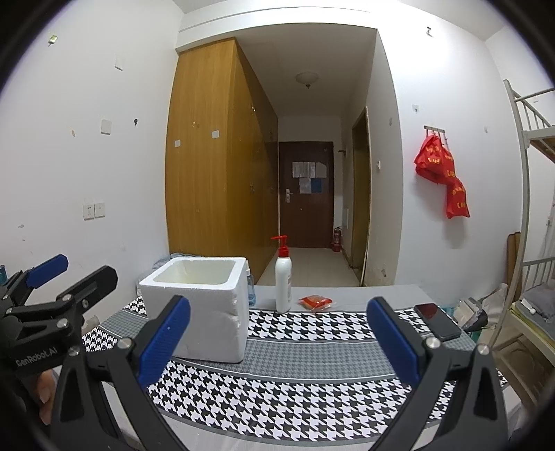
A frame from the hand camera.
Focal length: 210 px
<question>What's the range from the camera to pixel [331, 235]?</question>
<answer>Around 3.96 m.</answer>
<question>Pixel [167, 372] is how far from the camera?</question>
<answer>Approximately 0.29 m.</answer>
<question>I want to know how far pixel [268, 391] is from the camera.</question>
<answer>Roughly 0.27 m.</answer>
